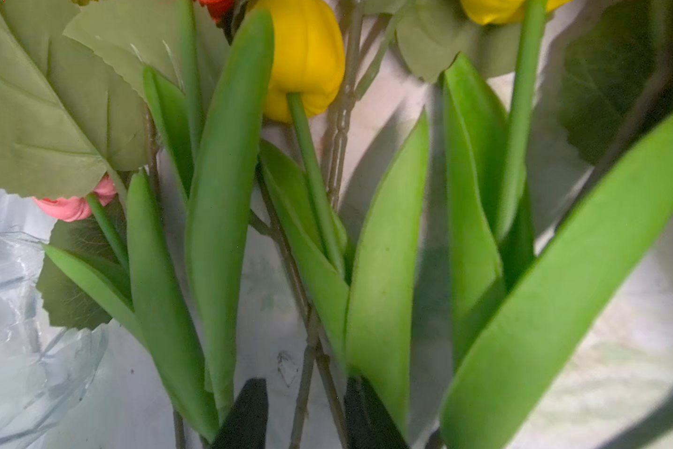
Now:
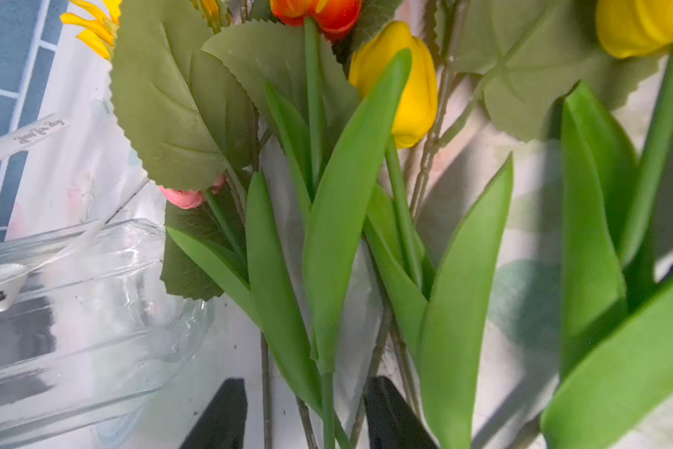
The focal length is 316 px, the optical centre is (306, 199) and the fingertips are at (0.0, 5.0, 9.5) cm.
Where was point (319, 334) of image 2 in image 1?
[211, 359]
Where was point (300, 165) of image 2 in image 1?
[176, 156]
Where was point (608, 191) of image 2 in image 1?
[484, 164]
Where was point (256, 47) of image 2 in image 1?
[127, 27]
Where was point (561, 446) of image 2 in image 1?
out of view
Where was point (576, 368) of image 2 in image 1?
[463, 361]
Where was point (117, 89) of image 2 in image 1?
out of view
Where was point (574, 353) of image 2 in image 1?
[458, 342]
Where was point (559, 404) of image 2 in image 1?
[451, 405]
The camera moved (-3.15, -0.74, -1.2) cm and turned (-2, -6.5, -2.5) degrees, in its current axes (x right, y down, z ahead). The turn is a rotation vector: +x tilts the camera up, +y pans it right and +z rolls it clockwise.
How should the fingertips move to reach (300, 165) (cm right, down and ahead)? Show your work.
Same point in image 1: (176, 156)
Lens distortion: small
Corrected for the turn = (176, 156) rotated by (2, 6.5, 2.5) degrees = (218, 142)
Disparity in x = 218 − 300 = -82 px
Pixels from centre = 218 − 306 = -88 px
Depth = (focal length × move right − pixels from centre × move ahead) / disparity = (316 × (-3.15) − (-88) × (-1.2)) / (-82) = (-995.4 − 105.6) / (-82) = -1101 / (-82) = 13.4 cm
Right of the camera ≈ -0.2 cm
Down from the camera ≈ -1.3 cm
From the fingertips = (right, down, depth) − fingertips = (-0.2, -1.3, 13.4) − (0.0, 5.0, 9.5) = (-0.2, -6.3, 3.9) cm
If I closed now, would that point be between the fingertips? no
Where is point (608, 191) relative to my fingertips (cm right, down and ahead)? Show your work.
Same point in image 1: (484, 164)
Lens distortion: small
Corrected for the turn = (484, 164) rotated by (2, 6.5, 2.5) degrees = (537, 159)
Disparity in x = 537 − 608 = -71 px
Pixels from centre = 537 − 306 = 231 px
Depth = (focal length × move right − pixels from centre × move ahead) / disparity = (316 × (-3.15) − 231 × (-1.2)) / (-71) = (-995.4 − (-277.2)) / (-71) = -718.2 / (-71) = 10.1 cm
Right of the camera = (x − centre x) × depth / focal length = (608 − 306) × 10.1 / 316 = 9.7 cm
Down from the camera = (y − centre y) × depth / focal length = (191 − 199) × 10.1 / 316 = -0.3 cm
From the fingertips = (right, down, depth) − fingertips = (9.7, -0.3, 10.1) − (0.0, 5.0, 9.5) = (9.7, -5.3, 0.6) cm
If I closed now, would that point be between the fingertips? no
